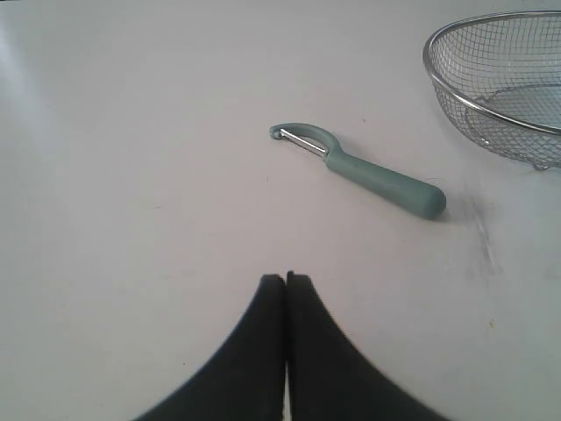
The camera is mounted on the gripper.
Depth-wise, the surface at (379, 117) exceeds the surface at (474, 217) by 10.1 cm.
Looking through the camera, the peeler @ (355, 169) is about 33.4 cm away.
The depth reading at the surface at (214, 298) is 26.1 cm.
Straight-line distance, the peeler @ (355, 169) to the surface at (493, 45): 23.2 cm.
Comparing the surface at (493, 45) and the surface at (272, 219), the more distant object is the surface at (493, 45).
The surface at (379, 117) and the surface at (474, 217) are 14.4 cm apart.
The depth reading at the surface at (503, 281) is 27.4 cm.
